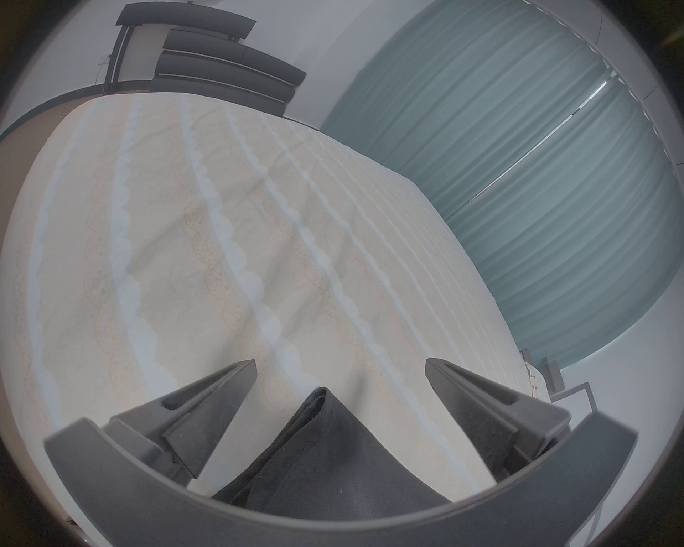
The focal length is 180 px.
What's the camera's distance to the spot at pixel column 292, row 318?

about 0.131 m

The spot at pixel column 449, row 270 — depth?

about 0.472 m

How far is the spot at pixel column 234, row 351 from me, looking through this camera?

about 0.095 m

What's the distance to the spot at pixel column 277, row 220 from the camera position?

about 0.169 m

Tell me the distance from the viewpoint to the spot at pixel column 311, row 140.

about 0.356 m

how far away is the spot at pixel column 359, row 378 from the camera in this shot

about 0.140 m

